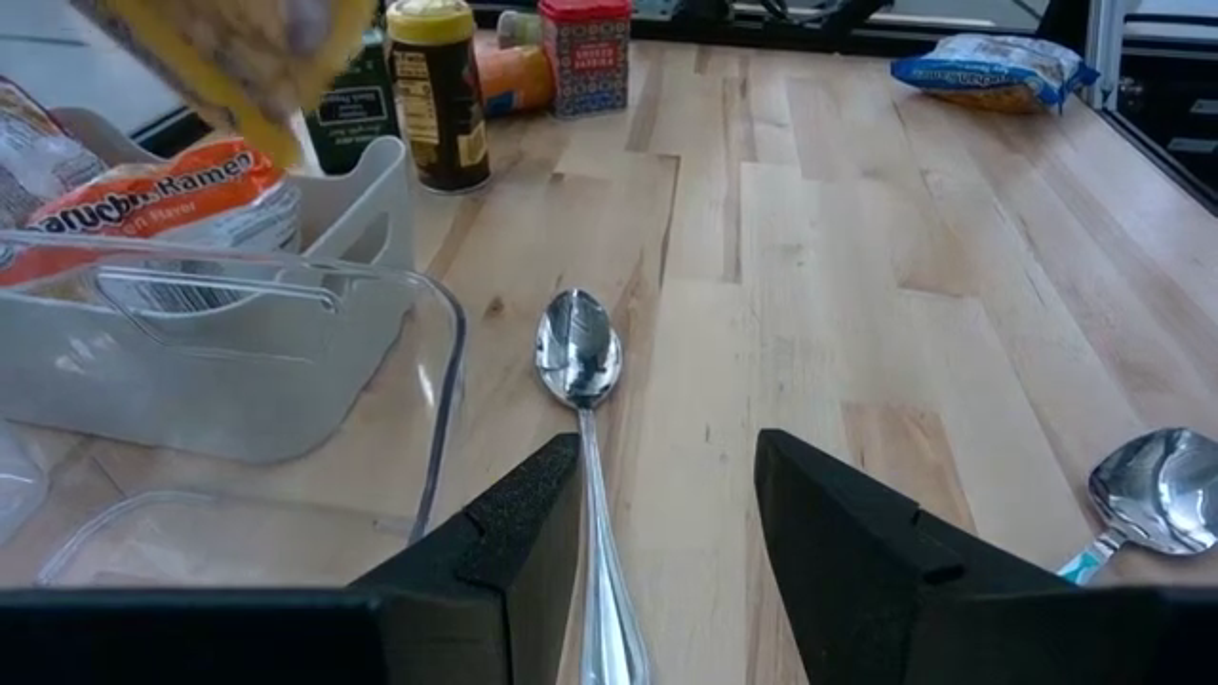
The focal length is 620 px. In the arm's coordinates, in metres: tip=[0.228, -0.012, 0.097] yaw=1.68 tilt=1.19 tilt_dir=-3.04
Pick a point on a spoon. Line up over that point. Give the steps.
Spoon: at (1152, 486)
Spot straight below the gripper: below the picture
Offset right in the picture ≈ 0.192 m
Offset up in the picture ≈ 0.065 m
Picture right, in the arm's axes = (cos(yaw), sin(yaw)) = (cos(1.68), sin(1.68)) = (-0.109, 0.994)
Picture up, in the arm's axes = (-sin(yaw), cos(yaw)) = (-0.994, -0.109)
Move = offset right × picture right + offset up × picture up = 0.192 × (-0.109, 0.994) + 0.065 × (-0.994, -0.109) = (-0.086, 0.184) m
Goal = tip + move = (0.228, -0.012) + (-0.086, 0.184) = (0.142, 0.172) m
Length of the move = √((-0.086)² + 0.184²) = 0.203 m
Lined up already (within 0.02 m)? 0.203 ≥ 0.02, so no
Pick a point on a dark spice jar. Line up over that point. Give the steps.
Dark spice jar: at (432, 67)
Spot straight below the gripper: below the picture
Offset right in the picture ≈ -0.116 m
Offset up in the picture ≈ 0.304 m
Picture right, in the arm's axes = (cos(yaw), sin(yaw)) = (cos(1.68), sin(1.68)) = (-0.109, 0.994)
Picture up, in the arm's axes = (-sin(yaw), cos(yaw)) = (-0.994, -0.109)
Move = offset right × picture right + offset up × picture up = -0.116 × (-0.109, 0.994) + 0.304 × (-0.994, -0.109) = (-0.290, -0.148) m
Goal = tip + move = (0.228, -0.012) + (-0.290, -0.148) = (-0.062, -0.160) m
Length of the move = √((-0.290)² + (-0.148)²) = 0.326 m
Lined up already (within 0.02 m)? 0.326 ≥ 0.02, so no
